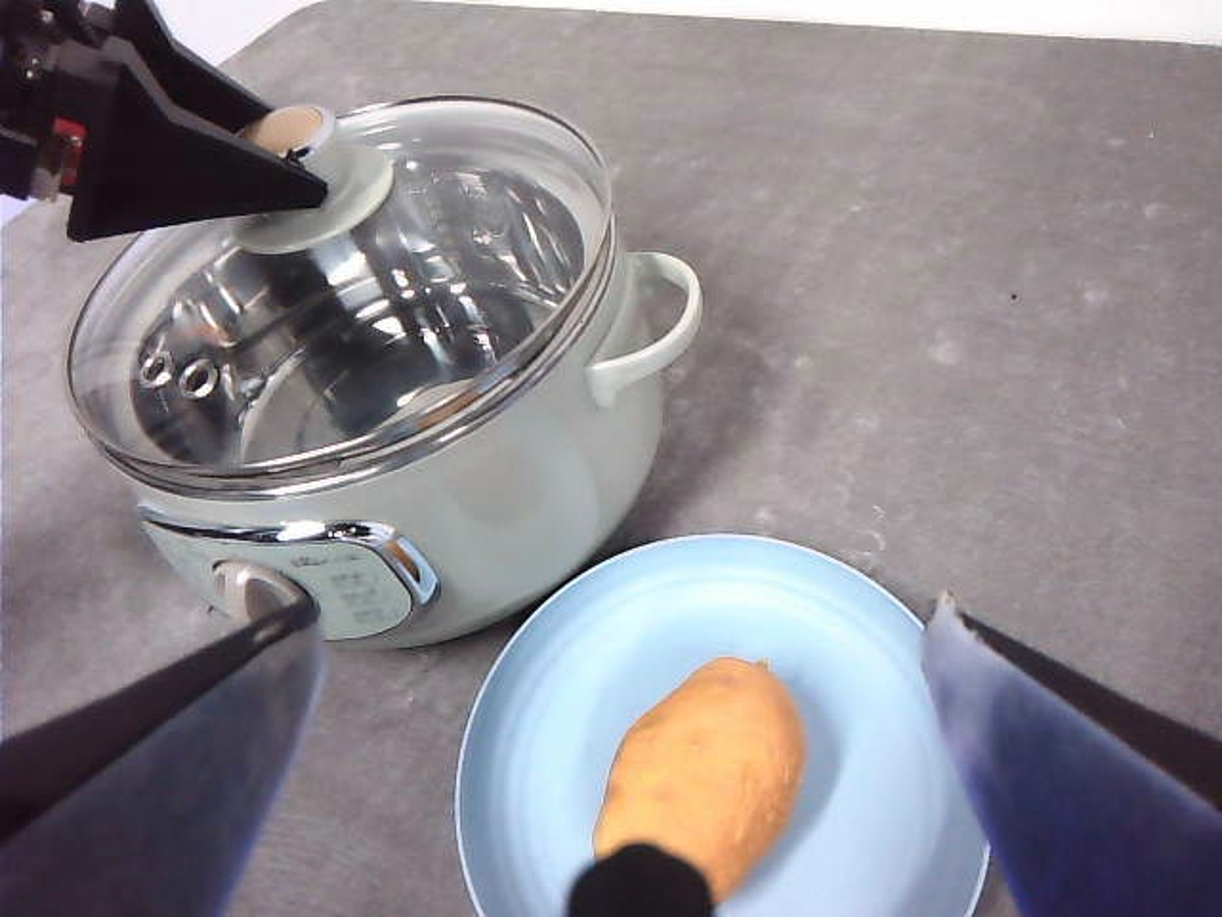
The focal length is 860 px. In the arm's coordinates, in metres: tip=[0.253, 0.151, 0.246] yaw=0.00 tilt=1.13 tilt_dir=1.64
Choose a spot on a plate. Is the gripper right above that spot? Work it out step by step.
Plate: at (571, 690)
Where the gripper would land: below the image
Gap right in the image: about -0.053 m
Gap up in the image: about 0.109 m
Image right, in the arm's axes = (cos(yaw), sin(yaw)) = (cos(0.00), sin(0.00)) = (1.000, 0.000)
Image up, in the arm's axes = (-sin(yaw), cos(yaw)) = (0.000, 1.000)
Move = gap right * image right + gap up * image up = -0.053 * (1.000, 0.000) + 0.109 * (0.000, 1.000) = (-0.053, 0.109) m
Target = tip + move = (0.253, 0.151) + (-0.053, 0.109) = (0.200, 0.260) m
Length of the move = sqrt((-0.053)^2 + 0.109^2) = 0.121 m
Lined up (within 0.02 m)? 0.121 >= 0.02, so no
